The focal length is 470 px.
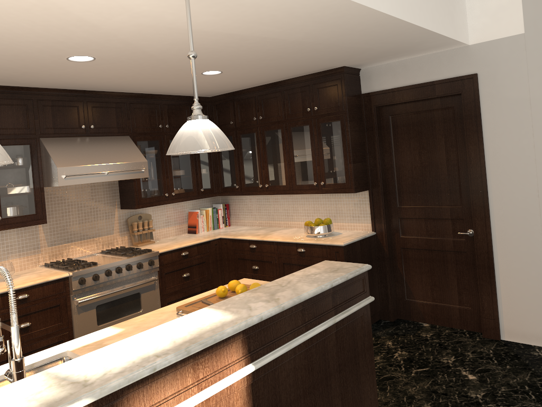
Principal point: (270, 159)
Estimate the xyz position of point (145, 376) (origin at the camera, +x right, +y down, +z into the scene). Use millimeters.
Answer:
(-417, 722, 1556)

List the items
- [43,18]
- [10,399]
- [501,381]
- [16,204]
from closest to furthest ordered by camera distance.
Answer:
1. [10,399]
2. [43,18]
3. [501,381]
4. [16,204]

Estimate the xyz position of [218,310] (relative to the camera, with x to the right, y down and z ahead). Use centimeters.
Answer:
(-23, 68, 210)

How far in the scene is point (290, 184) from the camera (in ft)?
16.9

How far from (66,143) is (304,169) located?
2377 millimetres

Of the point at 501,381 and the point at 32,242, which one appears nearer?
the point at 501,381

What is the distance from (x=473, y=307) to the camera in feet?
14.1

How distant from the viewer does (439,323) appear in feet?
14.8

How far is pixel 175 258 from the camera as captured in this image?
196 inches

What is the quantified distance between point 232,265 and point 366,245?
160 cm

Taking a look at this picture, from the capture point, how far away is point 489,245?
4.08 metres

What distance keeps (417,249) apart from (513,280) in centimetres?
90

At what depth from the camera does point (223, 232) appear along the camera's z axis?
5.69 metres

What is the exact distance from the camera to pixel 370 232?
4.76 m

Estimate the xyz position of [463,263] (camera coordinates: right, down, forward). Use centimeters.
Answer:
(179, 97, 435)

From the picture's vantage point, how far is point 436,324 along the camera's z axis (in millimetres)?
4535

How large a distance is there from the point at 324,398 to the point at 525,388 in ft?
5.96

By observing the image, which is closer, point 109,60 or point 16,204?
point 109,60

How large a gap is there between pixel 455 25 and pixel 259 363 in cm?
316

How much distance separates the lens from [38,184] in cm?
426

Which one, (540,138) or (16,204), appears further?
(16,204)

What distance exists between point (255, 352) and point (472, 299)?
3.05 metres

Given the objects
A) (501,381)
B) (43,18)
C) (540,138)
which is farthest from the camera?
(540,138)
